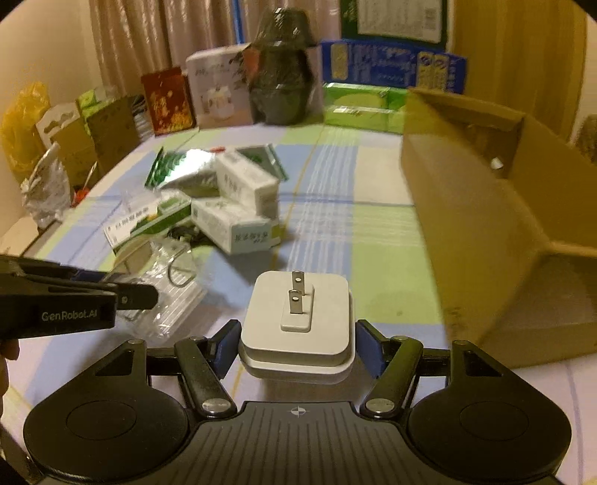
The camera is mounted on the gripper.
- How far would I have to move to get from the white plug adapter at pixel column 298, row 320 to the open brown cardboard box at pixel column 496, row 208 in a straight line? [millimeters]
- 122mm
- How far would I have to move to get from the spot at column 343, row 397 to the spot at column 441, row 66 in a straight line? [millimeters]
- 532mm
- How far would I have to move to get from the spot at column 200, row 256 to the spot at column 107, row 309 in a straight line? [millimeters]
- 169mm
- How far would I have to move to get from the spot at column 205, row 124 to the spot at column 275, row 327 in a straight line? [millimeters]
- 585mm
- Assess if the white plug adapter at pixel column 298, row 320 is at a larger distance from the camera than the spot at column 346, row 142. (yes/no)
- No
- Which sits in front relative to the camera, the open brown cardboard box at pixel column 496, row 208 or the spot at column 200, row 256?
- The open brown cardboard box at pixel column 496, row 208
